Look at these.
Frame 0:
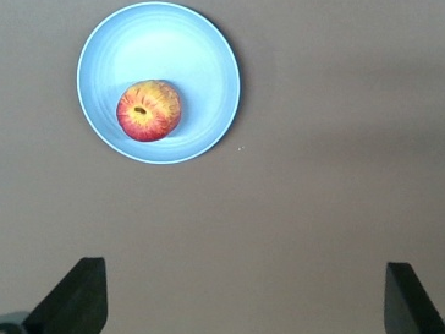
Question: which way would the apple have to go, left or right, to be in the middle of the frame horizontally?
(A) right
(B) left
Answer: (A) right

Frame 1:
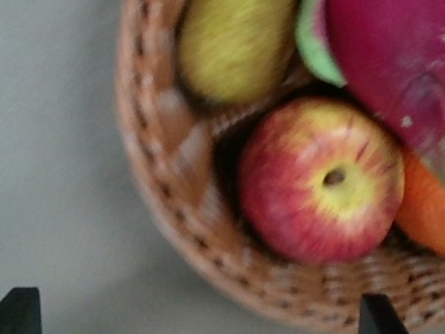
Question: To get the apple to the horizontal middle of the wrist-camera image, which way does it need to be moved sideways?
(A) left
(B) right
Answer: (A) left

